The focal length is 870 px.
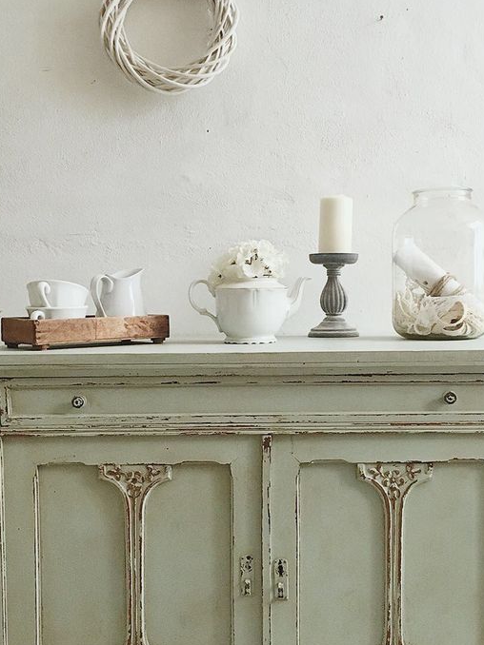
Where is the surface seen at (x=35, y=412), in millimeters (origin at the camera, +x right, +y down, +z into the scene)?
(-453, 198, 1917)

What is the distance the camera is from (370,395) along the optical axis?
6.17 ft

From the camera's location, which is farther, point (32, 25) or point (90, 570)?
point (32, 25)

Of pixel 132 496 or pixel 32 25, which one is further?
pixel 32 25

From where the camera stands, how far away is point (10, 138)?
99.1 inches

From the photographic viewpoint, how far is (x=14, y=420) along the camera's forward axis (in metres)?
1.91

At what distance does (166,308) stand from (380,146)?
768 millimetres

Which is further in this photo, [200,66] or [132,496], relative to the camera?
[200,66]

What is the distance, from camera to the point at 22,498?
1.92 metres

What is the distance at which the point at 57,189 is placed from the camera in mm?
2516

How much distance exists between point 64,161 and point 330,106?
2.53 feet

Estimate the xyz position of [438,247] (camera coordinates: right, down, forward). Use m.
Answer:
(0.52, -0.20, 2.29)

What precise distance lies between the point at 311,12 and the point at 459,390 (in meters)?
1.21

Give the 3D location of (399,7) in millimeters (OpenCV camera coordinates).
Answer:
(443, -885, 2461)

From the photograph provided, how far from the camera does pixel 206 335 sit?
2503 millimetres

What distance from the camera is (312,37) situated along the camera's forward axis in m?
2.47

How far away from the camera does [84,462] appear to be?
1917mm

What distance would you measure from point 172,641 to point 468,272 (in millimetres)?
1176

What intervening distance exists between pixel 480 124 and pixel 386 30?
37cm

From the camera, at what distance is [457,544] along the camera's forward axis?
189cm

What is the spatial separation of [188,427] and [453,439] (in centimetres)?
58
